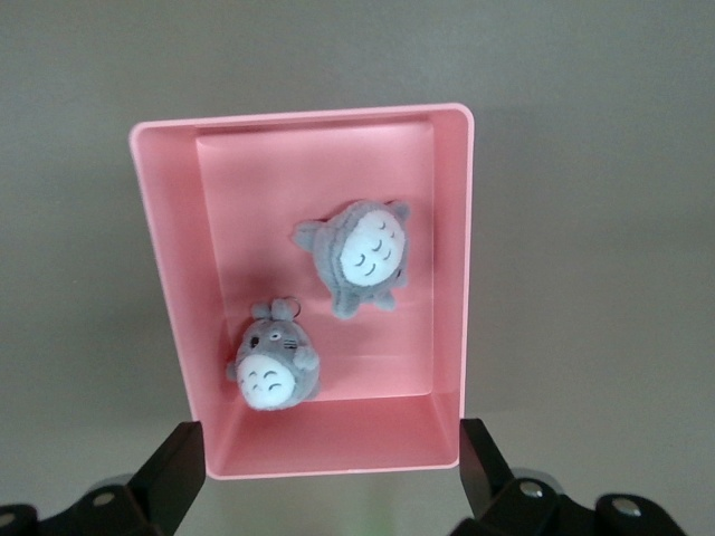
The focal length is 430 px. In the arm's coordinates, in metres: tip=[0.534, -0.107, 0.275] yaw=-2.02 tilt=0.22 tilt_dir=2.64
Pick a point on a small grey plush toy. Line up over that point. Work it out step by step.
Small grey plush toy: pixel (359, 248)
Going straight down, the gripper lands at: (346, 261)
Offset right in the picture ≈ 0.010 m
Offset up in the picture ≈ 0.010 m
Picture right, in the arm's axes = (cos(yaw), sin(yaw)) = (cos(-2.02), sin(-2.02)) = (-0.434, -0.901)
Picture up, in the arm's axes = (-sin(yaw), cos(yaw)) = (0.901, -0.434)
Move = offset right * picture right + offset up * picture up = 0.010 * (-0.434, -0.901) + 0.010 * (0.901, -0.434) = (0.005, -0.013) m
Target = tip + move = (0.534, -0.107) + (0.005, -0.013) = (0.539, -0.120) m
Distance to move = sqrt(0.005^2 + (-0.013)^2) = 0.014 m
Lined up to begin with (within 0.02 m)? 0.014 < 0.02, so yes
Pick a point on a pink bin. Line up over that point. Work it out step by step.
Pink bin: pixel (229, 183)
Going straight down, the gripper lands at: (346, 261)
Offset right in the picture ≈ -0.113 m
Offset up in the picture ≈ 0.054 m
Picture right, in the arm's axes = (cos(yaw), sin(yaw)) = (cos(-2.02), sin(-2.02)) = (-0.434, -0.901)
Picture up, in the arm's axes = (-sin(yaw), cos(yaw)) = (0.901, -0.434)
Move = offset right * picture right + offset up * picture up = -0.113 * (-0.434, -0.901) + 0.054 * (0.901, -0.434) = (0.098, 0.078) m
Target = tip + move = (0.534, -0.107) + (0.098, 0.078) = (0.632, -0.029) m
Distance to move = sqrt(0.098^2 + 0.078^2) = 0.125 m
Lined up to begin with (within 0.02 m)? 0.125 >= 0.02, so no
